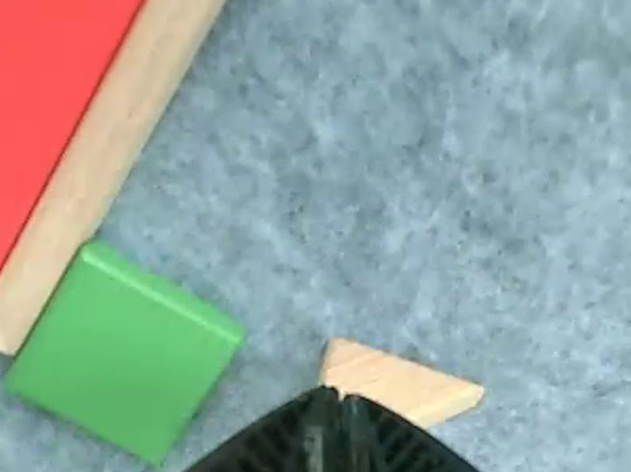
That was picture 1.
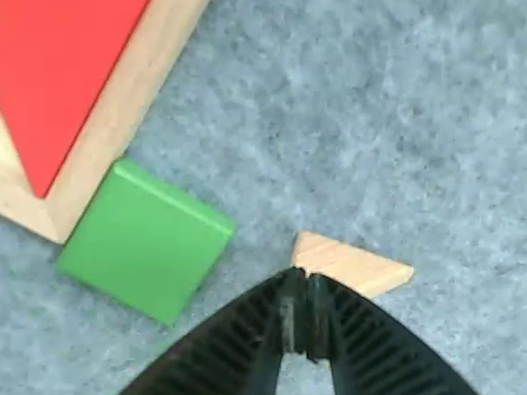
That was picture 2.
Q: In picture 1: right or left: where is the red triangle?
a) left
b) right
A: a
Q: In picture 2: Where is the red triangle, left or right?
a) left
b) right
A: a
